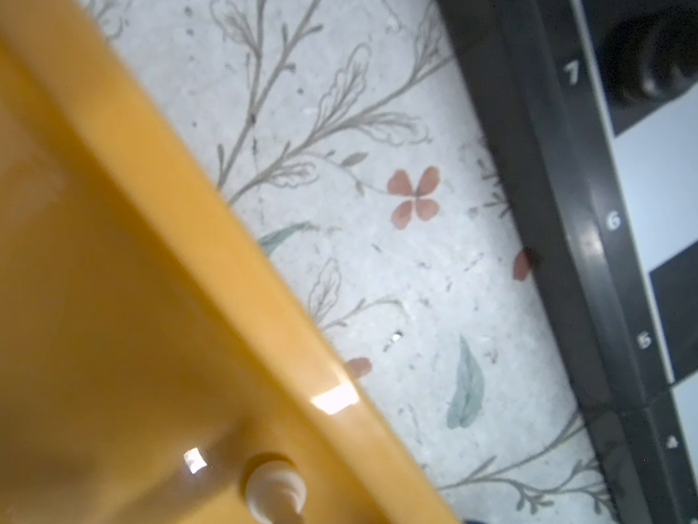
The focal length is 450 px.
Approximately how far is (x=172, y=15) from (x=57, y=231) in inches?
1.83

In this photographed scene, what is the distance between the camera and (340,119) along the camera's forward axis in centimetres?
10.4

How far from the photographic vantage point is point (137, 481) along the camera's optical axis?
0.322 feet

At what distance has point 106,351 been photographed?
0.295ft

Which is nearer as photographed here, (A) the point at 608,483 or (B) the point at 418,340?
(B) the point at 418,340

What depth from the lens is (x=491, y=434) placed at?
13.9 cm

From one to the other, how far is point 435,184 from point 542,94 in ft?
0.08

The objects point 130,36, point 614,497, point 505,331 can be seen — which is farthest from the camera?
point 614,497

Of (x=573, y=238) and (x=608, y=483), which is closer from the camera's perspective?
(x=573, y=238)

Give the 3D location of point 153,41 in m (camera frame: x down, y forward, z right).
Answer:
(-0.041, 0.087, -0.039)

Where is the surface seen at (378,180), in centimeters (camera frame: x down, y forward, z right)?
(-1.7, 11.0, 0.5)

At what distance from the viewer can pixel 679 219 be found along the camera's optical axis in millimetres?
122

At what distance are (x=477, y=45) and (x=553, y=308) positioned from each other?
0.07m

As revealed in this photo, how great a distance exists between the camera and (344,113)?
10.4 cm

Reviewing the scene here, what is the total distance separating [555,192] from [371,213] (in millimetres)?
38

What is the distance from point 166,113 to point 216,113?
10 mm

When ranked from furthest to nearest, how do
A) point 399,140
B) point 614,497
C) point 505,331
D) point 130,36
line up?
point 614,497, point 505,331, point 399,140, point 130,36

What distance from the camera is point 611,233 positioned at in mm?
116

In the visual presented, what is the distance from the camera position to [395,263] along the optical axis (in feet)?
0.38

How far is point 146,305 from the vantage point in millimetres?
92

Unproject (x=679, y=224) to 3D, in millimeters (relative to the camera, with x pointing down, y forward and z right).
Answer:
(-7, 122, 71)

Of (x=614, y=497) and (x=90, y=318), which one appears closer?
(x=90, y=318)

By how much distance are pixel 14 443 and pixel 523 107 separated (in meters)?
0.13
